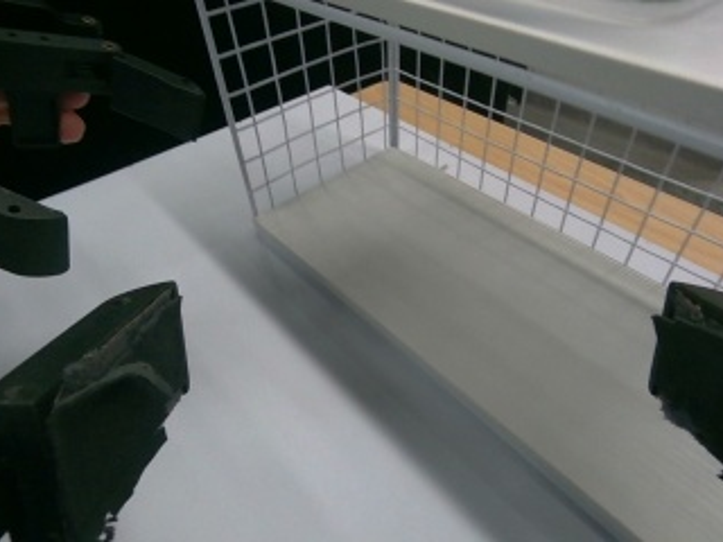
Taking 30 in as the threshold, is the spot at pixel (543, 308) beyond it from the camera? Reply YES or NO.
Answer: NO
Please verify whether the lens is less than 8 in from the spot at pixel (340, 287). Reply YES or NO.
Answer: NO
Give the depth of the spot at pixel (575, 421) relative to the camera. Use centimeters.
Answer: 25.0 cm
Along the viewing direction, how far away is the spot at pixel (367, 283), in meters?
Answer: 0.332 m
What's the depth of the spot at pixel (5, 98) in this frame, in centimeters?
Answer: 20.7 cm
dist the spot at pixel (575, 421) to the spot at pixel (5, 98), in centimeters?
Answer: 30.2 cm
